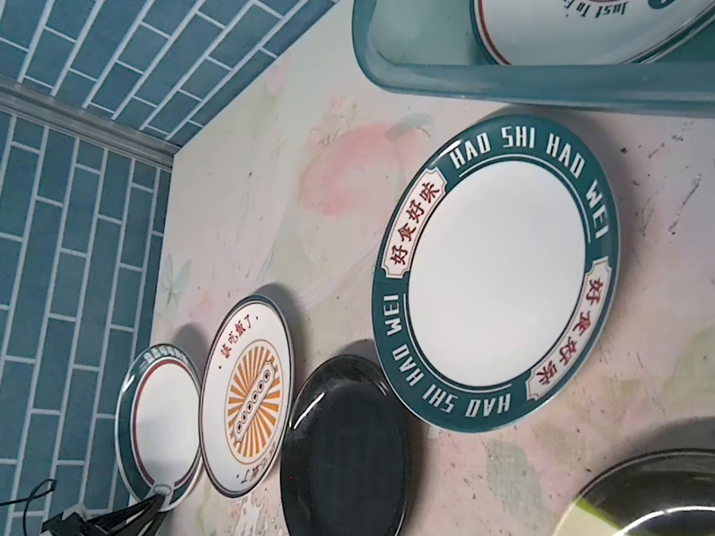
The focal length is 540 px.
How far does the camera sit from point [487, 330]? 0.327 meters or so.
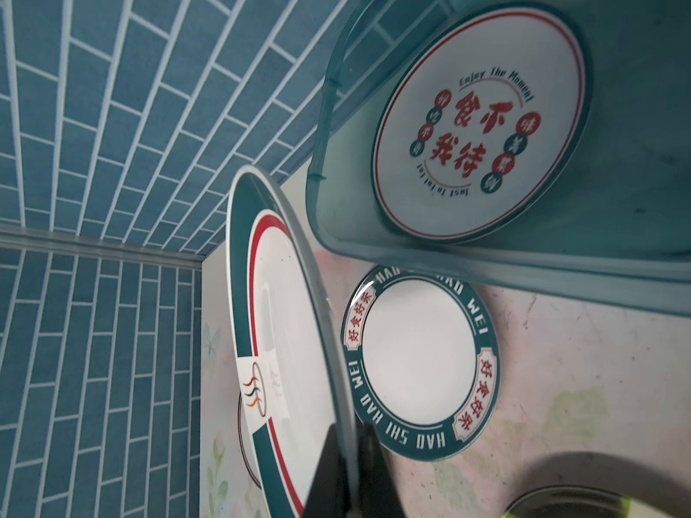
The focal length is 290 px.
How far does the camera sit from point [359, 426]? 0.087 meters or so.
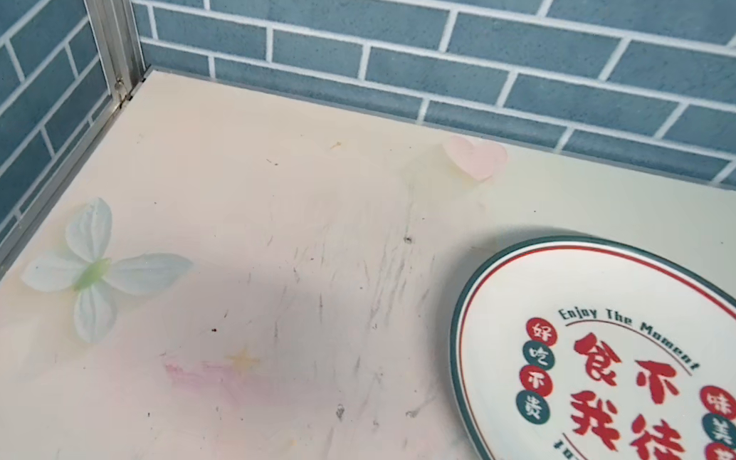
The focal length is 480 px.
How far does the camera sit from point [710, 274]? 0.409 meters or so.
